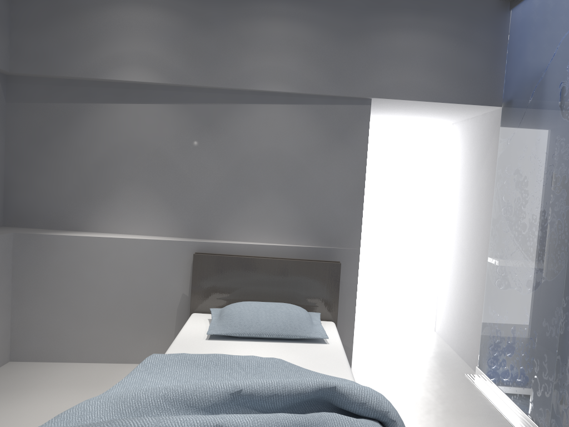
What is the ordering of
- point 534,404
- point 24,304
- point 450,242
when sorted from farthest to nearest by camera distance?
point 450,242
point 24,304
point 534,404

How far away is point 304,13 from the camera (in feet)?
11.4

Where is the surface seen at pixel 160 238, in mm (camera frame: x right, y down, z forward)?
(-891, 178, 3550)

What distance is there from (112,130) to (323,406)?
253 cm

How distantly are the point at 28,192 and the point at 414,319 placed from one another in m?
3.80

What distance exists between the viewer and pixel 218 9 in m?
3.46

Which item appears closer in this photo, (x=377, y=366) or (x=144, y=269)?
(x=144, y=269)

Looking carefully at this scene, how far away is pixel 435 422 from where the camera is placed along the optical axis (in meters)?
2.93

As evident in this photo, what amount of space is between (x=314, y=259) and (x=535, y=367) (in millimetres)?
1508

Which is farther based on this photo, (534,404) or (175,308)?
(175,308)

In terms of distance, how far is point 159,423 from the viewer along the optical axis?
5.13 ft

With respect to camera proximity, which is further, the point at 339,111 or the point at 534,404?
the point at 339,111

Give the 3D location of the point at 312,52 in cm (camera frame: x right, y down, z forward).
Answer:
(20, -114, 350)

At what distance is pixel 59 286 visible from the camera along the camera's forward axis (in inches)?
134

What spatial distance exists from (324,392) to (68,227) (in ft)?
8.24

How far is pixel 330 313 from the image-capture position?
344 centimetres

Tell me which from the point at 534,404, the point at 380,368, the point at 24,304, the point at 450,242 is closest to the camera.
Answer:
the point at 534,404

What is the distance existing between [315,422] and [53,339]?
240 cm

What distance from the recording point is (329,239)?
3.64 m

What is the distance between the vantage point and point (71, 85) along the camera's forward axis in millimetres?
3556

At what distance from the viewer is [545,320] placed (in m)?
2.80

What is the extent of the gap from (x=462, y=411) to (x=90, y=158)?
10.0 feet

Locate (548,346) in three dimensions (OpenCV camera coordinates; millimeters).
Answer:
(1475, 744, 2756)
